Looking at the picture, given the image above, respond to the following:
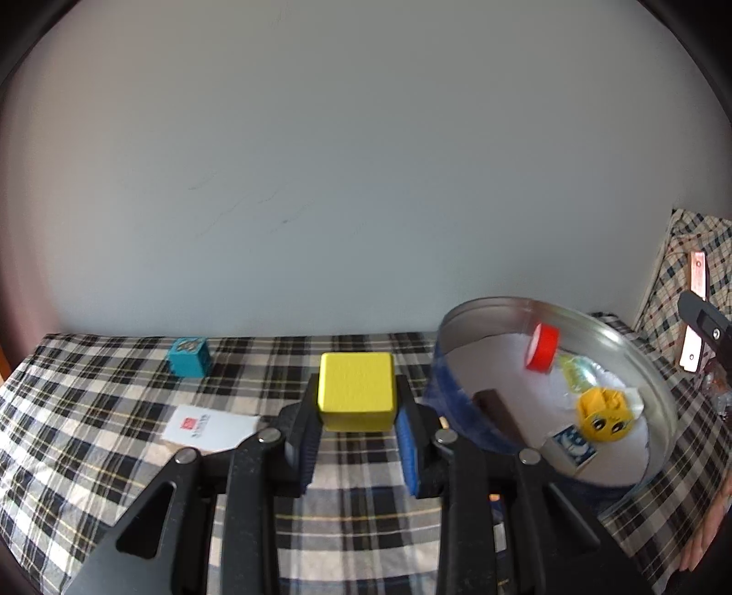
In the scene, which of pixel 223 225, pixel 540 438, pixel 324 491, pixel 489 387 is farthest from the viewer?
pixel 223 225

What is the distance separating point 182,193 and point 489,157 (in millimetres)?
369

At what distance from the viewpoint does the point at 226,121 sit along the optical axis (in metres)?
0.230

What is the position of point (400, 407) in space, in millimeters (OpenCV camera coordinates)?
(15, 34, 96)

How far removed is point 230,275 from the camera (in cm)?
30.7

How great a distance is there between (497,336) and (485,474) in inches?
11.89

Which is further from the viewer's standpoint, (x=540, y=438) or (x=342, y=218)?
(x=342, y=218)

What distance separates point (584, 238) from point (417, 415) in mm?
456

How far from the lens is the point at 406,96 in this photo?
0.237m

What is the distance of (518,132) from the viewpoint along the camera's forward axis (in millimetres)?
259

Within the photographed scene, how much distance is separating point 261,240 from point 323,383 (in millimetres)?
244

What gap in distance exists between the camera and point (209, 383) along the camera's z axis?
250 mm

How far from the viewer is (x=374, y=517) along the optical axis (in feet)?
0.476

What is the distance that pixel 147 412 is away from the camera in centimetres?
20.0

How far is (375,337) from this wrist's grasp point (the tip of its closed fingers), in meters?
0.213

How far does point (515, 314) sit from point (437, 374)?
189 millimetres

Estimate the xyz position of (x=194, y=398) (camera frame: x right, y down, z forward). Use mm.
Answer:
(-158, 83, 228)

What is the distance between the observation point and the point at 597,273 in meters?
0.372

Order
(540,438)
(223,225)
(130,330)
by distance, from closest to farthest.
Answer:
1. (540,438)
2. (223,225)
3. (130,330)

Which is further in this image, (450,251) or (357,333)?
(357,333)

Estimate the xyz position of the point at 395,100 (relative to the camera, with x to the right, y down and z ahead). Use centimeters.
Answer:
(4.1, -23.2, 24.0)

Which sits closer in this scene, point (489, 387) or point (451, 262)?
point (489, 387)

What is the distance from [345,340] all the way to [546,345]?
0.230 m

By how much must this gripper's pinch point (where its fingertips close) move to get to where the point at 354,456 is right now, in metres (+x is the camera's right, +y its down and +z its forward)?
(-0.002, 0.073, 0.061)

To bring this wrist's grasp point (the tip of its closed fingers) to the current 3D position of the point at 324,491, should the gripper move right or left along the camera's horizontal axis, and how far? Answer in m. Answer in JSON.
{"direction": "left", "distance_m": 0.023}

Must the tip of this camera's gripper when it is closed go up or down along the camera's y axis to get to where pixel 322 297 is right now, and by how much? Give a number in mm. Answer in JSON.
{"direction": "up", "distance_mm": 53}

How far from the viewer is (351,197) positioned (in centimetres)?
28.8
